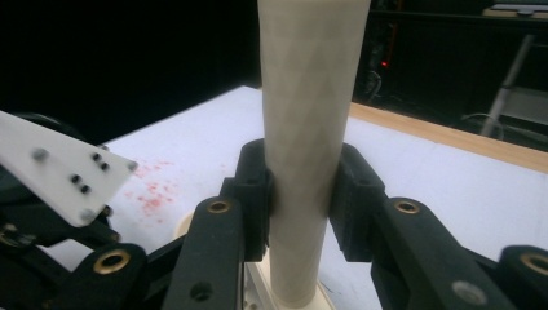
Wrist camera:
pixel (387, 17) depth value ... 108 cm
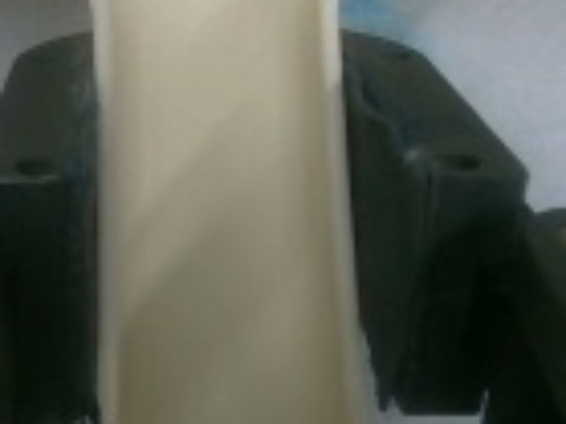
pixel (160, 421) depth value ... 10 cm
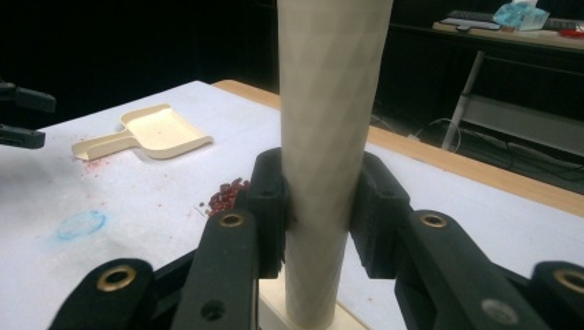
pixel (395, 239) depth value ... 8 cm
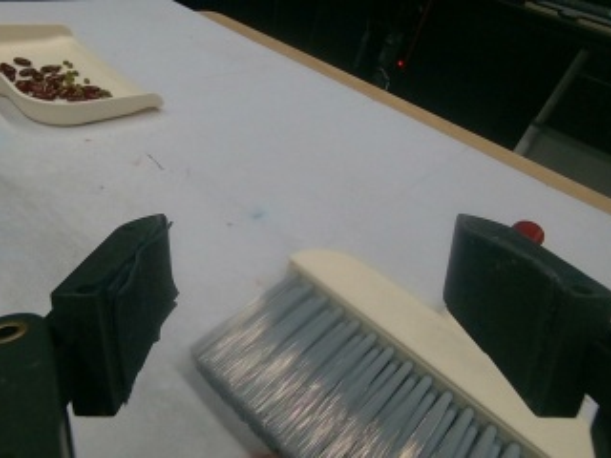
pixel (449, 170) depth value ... 38 cm
